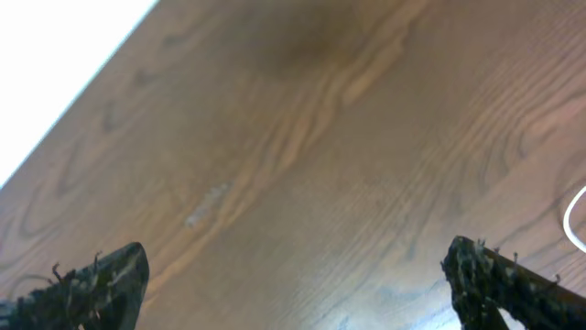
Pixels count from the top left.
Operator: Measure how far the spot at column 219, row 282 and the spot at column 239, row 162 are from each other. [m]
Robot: approx 0.163 metres
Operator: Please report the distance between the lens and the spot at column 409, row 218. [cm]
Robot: Close to 33.7 centimetres.
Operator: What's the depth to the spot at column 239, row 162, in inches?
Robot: Approximately 15.9 inches.
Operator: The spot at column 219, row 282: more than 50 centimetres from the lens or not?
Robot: no
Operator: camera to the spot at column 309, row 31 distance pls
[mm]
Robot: The camera is 392 millimetres from the spot at column 309, row 31.
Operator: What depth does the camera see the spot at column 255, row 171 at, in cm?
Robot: Estimated at 39.6 centimetres.
